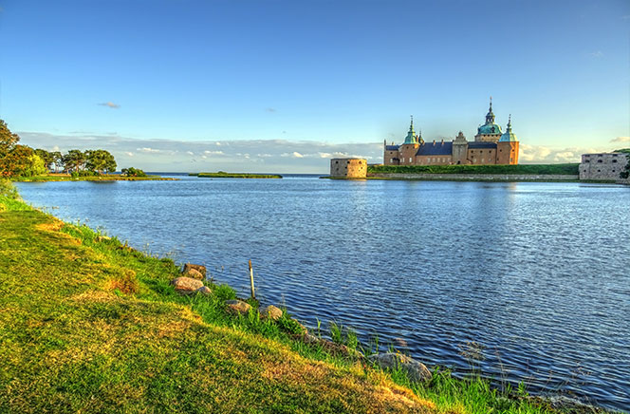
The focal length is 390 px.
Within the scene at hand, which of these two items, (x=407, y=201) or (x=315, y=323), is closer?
(x=315, y=323)

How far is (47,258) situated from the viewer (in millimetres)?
12031

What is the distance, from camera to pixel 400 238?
2611cm

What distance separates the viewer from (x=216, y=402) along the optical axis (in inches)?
199

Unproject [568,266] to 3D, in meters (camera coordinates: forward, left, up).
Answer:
(18.50, -12.01, -2.81)

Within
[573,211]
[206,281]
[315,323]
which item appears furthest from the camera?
[573,211]

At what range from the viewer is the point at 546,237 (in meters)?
26.5

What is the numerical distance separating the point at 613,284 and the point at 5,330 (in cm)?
1917

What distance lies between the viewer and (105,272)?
37.5 ft

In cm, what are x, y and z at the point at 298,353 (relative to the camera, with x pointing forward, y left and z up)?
(741, 31, -278)

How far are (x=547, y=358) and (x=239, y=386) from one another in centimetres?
784

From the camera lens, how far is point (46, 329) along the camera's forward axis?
6.91 metres

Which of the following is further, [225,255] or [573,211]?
[573,211]

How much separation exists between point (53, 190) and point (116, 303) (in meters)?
77.9

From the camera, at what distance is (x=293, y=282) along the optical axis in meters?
15.5

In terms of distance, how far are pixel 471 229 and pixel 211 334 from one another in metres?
27.0

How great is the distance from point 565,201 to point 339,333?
188ft

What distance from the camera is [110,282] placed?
1057 cm

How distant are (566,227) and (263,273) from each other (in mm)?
26398

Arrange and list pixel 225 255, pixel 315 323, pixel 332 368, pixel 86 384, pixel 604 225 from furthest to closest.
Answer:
pixel 604 225
pixel 225 255
pixel 315 323
pixel 332 368
pixel 86 384

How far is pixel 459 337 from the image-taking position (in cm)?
1055

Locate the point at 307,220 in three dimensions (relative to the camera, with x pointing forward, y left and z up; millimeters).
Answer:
(35125, 639, -1236)

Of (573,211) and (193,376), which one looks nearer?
(193,376)
